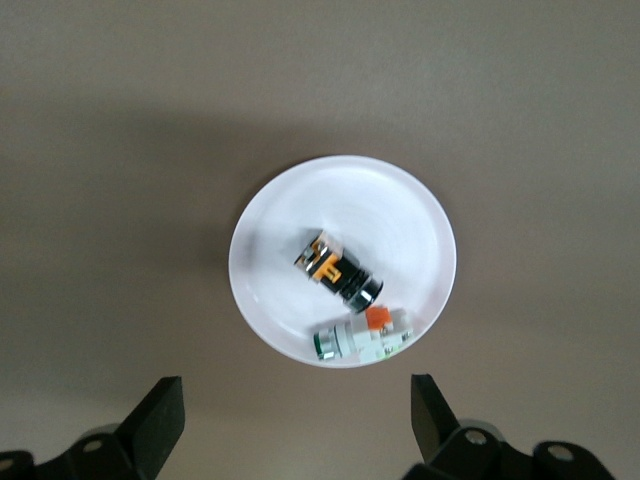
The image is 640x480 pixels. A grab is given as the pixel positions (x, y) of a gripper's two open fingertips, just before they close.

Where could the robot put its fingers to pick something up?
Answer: [[317, 286], [358, 242]]

